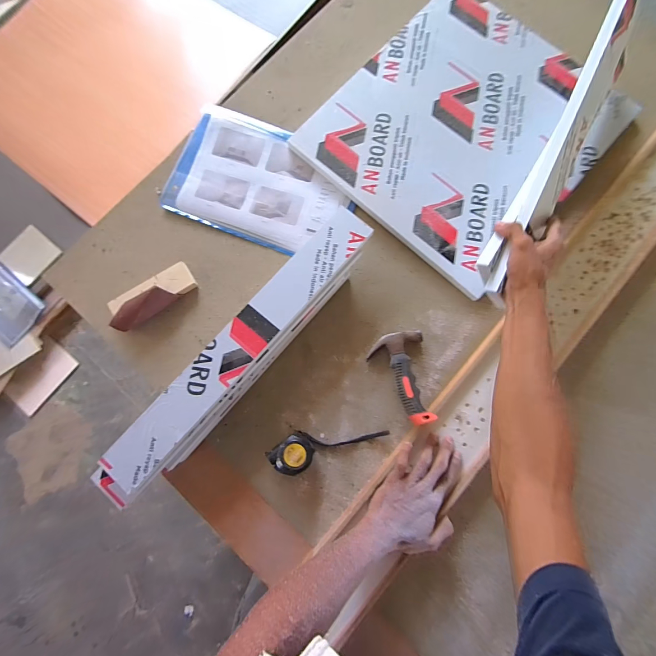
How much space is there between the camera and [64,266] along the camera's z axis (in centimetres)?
62.0

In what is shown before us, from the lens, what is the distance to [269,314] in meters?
0.52

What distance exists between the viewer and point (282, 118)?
26.13 inches

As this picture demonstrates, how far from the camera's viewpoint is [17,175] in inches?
53.66

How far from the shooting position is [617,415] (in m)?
0.56

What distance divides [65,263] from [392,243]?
0.62 metres

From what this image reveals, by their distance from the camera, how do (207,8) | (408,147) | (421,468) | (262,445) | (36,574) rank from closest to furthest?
1. (421,468)
2. (262,445)
3. (408,147)
4. (36,574)
5. (207,8)

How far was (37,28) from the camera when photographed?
1.47 meters

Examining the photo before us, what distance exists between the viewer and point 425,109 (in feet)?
2.08

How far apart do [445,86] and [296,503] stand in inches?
32.37

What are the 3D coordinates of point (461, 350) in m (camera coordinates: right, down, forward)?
(0.237, 0.040, 0.581)

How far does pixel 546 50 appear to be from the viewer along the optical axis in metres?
0.65

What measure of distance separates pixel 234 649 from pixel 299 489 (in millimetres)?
248

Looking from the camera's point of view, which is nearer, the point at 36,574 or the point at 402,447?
the point at 402,447

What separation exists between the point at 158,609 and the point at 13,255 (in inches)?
58.29

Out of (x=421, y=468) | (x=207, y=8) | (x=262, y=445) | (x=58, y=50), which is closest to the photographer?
(x=421, y=468)

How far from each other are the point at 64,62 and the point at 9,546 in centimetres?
207.6

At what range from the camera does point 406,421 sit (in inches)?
22.00

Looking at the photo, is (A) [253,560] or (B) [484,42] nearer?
(A) [253,560]

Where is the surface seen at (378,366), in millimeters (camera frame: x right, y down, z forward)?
(89, 68, 579)

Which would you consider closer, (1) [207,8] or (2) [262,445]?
(2) [262,445]

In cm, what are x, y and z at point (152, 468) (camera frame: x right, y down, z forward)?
(-26.1, 20.9, 48.5)

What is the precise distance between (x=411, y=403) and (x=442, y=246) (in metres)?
0.29
